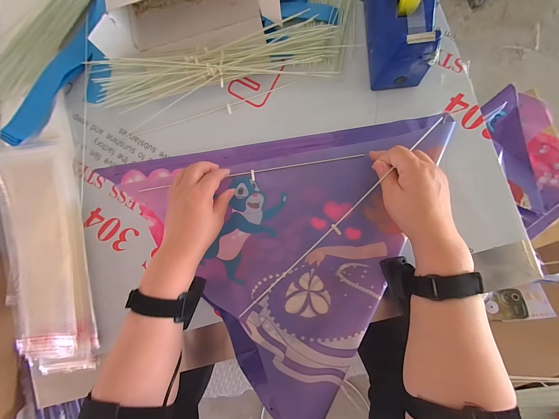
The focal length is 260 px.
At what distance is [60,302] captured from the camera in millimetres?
395

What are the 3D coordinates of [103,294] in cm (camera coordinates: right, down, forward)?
(-28.3, 13.7, 41.0)

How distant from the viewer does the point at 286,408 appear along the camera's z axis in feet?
1.210

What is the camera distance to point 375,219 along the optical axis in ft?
1.240

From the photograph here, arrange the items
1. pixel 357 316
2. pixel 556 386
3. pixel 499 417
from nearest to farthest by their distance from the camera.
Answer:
pixel 499 417, pixel 357 316, pixel 556 386

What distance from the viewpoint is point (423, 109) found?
385 mm

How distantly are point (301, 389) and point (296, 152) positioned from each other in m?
0.349

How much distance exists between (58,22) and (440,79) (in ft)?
2.096

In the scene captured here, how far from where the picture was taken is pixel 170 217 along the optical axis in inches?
12.72

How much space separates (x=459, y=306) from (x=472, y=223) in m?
0.169

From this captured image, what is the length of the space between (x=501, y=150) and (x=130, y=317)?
33.94 inches

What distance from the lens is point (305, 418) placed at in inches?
14.18

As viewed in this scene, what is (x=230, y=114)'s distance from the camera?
415 millimetres

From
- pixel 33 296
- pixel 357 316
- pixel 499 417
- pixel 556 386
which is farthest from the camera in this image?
pixel 556 386

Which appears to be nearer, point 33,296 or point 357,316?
point 357,316

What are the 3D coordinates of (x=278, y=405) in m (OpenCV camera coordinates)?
(-0.002, 0.286, 0.373)

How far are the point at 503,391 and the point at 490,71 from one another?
96.1cm

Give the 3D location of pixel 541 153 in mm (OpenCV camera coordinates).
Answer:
(662, -141, 643)

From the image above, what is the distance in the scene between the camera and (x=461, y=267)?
0.880 feet

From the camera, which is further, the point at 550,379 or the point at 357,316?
the point at 550,379

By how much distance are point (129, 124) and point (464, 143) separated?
528 millimetres

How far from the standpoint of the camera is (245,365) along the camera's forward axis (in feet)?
1.269

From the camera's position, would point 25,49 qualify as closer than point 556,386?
Yes
